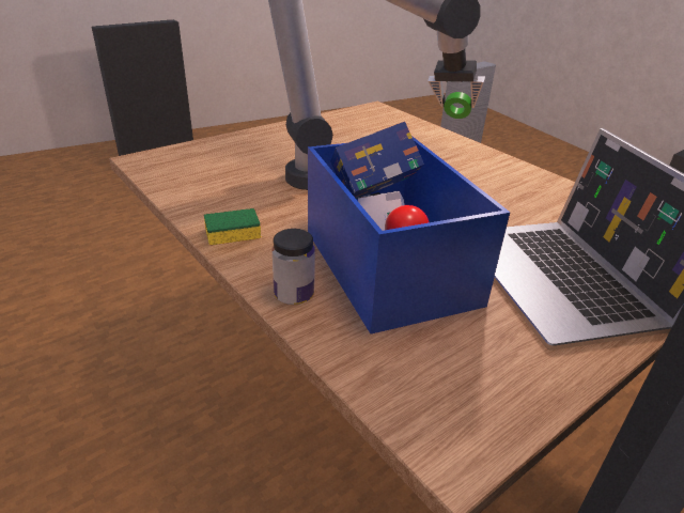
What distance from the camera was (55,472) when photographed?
4.343 ft

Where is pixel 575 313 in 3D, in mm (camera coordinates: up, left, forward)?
(-87, -356, 804)

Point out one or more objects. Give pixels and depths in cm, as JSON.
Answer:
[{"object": "jar", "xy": [293, 266], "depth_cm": 76.8}, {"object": "sponge", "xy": [232, 227], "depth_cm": 93.9}, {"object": "laptop", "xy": [602, 252], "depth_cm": 92.6}, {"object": "box", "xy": [376, 160], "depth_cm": 82.4}]

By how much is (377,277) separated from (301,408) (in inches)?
36.35

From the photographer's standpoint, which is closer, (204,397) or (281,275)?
(281,275)

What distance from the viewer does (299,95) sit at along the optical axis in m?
1.042

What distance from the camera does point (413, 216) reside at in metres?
0.759

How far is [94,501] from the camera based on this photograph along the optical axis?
1265mm

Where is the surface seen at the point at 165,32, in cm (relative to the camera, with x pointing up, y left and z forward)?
(107.3, 84.8, 252.5)

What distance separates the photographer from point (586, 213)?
96.6cm

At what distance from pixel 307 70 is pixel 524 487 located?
3.715 feet

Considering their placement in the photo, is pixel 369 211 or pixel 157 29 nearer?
pixel 369 211

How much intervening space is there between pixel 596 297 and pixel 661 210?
0.165 meters

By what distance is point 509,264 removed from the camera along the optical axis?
90.9 cm

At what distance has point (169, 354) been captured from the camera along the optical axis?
168.2 cm

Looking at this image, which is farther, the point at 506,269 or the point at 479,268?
the point at 506,269

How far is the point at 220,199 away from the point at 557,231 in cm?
67.3

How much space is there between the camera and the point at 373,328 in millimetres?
762
